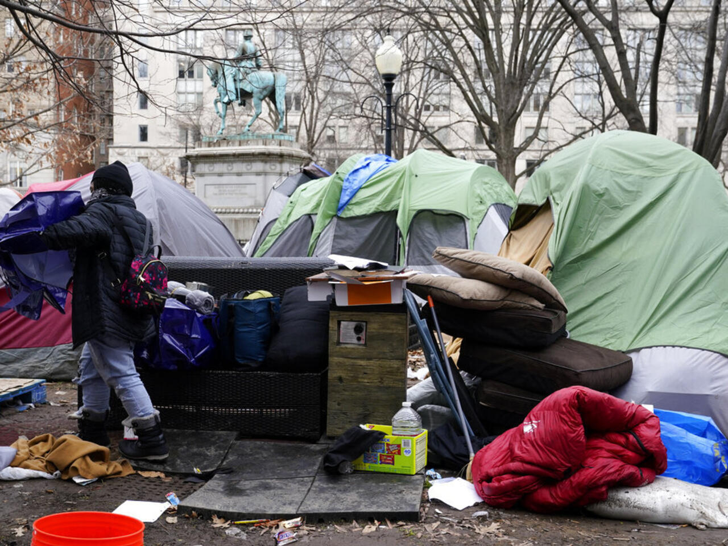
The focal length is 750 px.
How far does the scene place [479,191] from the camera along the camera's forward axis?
35.1ft

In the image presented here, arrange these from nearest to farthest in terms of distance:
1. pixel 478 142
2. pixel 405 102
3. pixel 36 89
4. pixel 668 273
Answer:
pixel 668 273, pixel 36 89, pixel 405 102, pixel 478 142

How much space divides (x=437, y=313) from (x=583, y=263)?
188cm

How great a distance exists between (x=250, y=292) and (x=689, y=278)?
355 cm

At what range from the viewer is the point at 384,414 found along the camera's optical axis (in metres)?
5.27

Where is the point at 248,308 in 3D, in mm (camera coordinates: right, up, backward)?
(-846, -260, -5508)

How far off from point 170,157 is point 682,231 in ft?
165

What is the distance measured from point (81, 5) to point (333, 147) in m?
35.7

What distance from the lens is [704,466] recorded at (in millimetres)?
4703

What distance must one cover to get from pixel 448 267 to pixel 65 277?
8.89ft

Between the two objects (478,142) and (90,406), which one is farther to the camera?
(478,142)

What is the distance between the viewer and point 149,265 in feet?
15.7

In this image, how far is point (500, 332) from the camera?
5.29 meters

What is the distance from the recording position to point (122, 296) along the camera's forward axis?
4.72m

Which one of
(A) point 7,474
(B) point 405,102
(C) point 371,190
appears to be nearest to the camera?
(A) point 7,474

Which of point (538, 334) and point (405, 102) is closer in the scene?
point (538, 334)

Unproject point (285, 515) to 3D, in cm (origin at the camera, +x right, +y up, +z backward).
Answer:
(-44, -135, -418)

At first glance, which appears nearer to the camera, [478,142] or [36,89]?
[36,89]

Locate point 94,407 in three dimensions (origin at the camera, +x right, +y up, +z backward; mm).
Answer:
(-1841, -919, -5152)

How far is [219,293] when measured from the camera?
637cm

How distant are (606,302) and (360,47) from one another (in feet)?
74.0

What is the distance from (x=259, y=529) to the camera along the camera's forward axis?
13.4 feet

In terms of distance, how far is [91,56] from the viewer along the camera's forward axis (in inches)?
344
